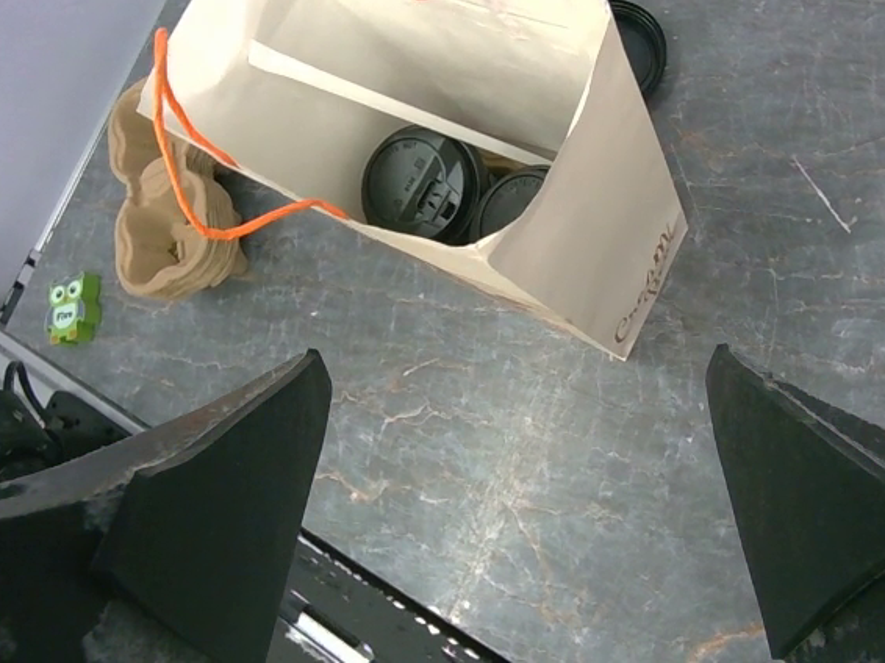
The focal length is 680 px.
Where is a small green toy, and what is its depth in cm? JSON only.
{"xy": [72, 296], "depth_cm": 68.0}
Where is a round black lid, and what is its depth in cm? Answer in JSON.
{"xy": [510, 185], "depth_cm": 42.4}
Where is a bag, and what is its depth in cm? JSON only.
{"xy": [318, 61], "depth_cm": 40.4}
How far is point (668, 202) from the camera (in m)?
0.426
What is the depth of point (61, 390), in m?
0.671
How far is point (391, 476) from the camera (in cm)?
53.7
